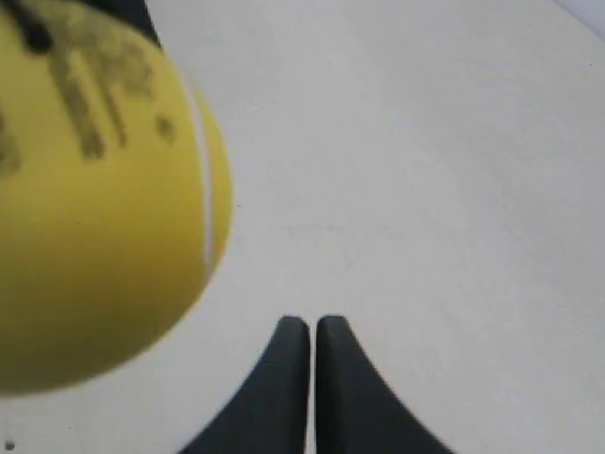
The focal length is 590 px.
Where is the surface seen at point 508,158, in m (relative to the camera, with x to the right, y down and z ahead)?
(0.137, -0.045, 0.388)

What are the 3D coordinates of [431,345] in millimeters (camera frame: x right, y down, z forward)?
(63, 57, 287)

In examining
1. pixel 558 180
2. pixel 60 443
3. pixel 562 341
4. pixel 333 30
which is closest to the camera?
pixel 60 443

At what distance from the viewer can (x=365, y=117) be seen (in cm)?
40.7

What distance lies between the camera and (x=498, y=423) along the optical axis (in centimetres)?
26.3

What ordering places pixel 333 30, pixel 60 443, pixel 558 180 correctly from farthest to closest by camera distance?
1. pixel 333 30
2. pixel 558 180
3. pixel 60 443

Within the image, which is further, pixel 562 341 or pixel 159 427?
pixel 562 341

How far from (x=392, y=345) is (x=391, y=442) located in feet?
0.71

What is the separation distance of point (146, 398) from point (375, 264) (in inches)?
5.19

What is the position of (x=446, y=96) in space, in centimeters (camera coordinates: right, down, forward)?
(10.7, -9.7, 43.3)

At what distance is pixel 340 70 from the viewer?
0.45m

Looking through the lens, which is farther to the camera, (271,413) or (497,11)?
(497,11)

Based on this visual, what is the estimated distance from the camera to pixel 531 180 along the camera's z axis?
37.5cm

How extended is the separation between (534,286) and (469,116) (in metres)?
0.15

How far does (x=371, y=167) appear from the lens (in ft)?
1.22

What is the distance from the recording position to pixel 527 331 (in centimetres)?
29.7

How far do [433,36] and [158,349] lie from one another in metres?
0.35

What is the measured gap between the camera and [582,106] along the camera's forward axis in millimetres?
437

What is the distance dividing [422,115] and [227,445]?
0.37m

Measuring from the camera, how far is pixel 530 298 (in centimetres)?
31.1

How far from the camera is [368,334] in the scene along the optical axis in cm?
28.9

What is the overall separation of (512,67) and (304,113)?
185mm

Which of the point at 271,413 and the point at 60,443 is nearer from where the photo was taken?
the point at 271,413
